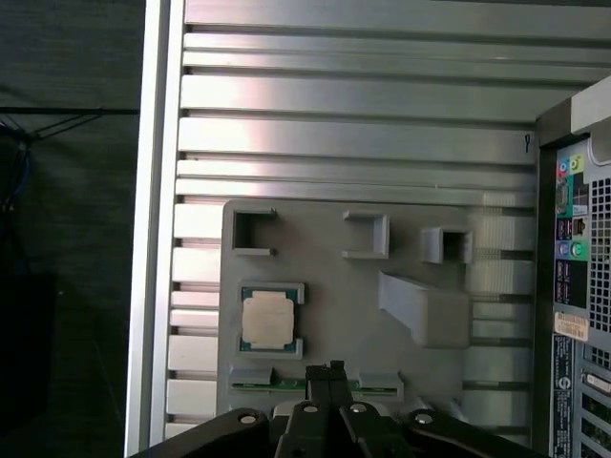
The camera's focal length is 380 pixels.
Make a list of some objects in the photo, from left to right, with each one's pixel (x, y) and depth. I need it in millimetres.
- green RAM module: [282, 385], 323 mm
- gray plastic fixture plate: [341, 318], 335 mm

